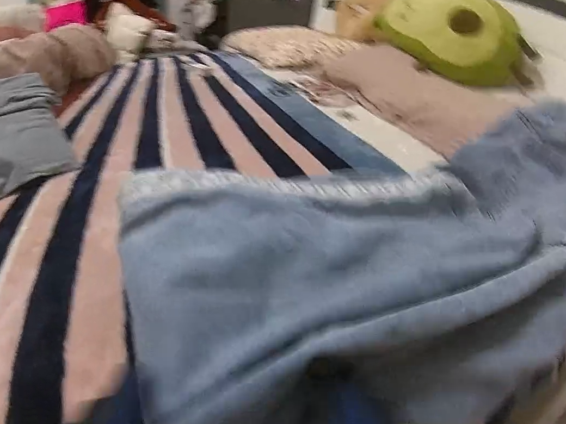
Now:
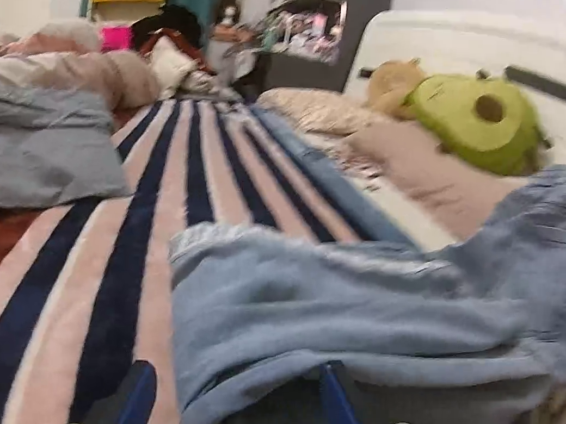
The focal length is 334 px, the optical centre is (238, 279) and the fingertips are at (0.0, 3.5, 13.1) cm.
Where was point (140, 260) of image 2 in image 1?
[78, 239]
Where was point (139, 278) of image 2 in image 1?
[74, 260]
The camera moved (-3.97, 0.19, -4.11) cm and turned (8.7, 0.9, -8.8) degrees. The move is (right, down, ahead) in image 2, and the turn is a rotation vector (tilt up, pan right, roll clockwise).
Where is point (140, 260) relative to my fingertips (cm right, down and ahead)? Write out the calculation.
In image 1: (78, 239)
Lens distortion: too large to triangulate
Estimated depth ~ 28.4 cm
Right of the camera ~ -8.5 cm
Down from the camera ~ -1.6 cm
From the fingertips = (right, down, depth) - fingertips = (-8.5, -1.6, 28.4) - (0.0, 3.5, 13.1) = (-8.5, -5.1, 15.3) cm
Is that point where the fingertips would close? no
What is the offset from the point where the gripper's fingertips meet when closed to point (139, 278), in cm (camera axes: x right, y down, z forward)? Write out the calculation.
In image 1: (74, 260)
Lens distortion: too large to triangulate
Estimated depth ~ 26.3 cm
Right of the camera ~ -8.0 cm
Down from the camera ~ 0.0 cm
From the fingertips = (right, down, depth) - fingertips = (-8.0, 0.0, 26.3) - (0.0, 3.5, 13.1) = (-8.0, -3.5, 13.2) cm
Is that point where the fingertips would close? no
